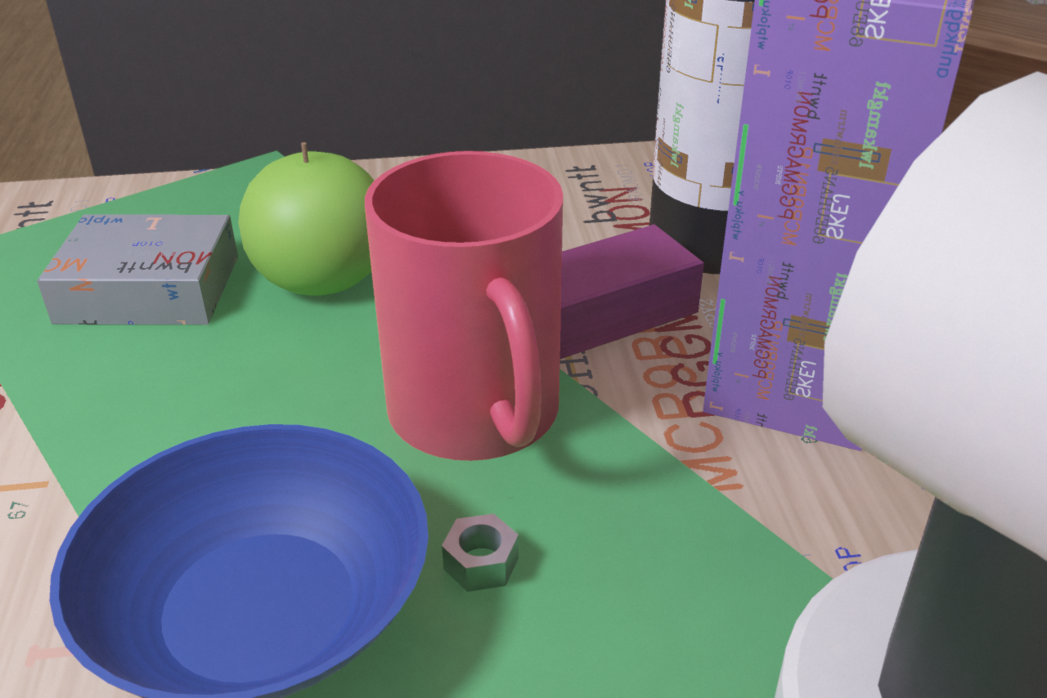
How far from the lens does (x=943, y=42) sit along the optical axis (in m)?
0.354

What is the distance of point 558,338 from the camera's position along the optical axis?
45.5cm

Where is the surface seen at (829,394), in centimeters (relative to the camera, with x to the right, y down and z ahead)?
(7.6, 1.1, 26.0)

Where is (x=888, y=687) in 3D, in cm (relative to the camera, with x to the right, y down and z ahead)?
(10.9, 10.1, 31.4)

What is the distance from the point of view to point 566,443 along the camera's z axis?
0.466 metres

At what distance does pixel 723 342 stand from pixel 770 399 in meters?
0.034

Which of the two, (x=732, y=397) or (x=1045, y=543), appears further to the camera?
(x=732, y=397)

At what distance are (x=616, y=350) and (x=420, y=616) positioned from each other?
18.6 centimetres

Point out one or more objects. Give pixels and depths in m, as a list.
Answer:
- nut (483, 566): 0.392 m
- block (625, 288): 0.509 m

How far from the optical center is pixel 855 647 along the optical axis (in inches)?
13.18

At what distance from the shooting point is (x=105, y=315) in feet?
1.759

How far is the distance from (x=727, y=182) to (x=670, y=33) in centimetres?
8.1

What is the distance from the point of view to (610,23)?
90.0cm

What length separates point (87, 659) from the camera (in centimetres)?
33.2

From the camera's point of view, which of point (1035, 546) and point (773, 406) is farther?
point (773, 406)

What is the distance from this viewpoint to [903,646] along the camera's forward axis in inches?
11.86

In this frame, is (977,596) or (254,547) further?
(254,547)

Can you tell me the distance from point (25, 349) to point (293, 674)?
0.260 meters
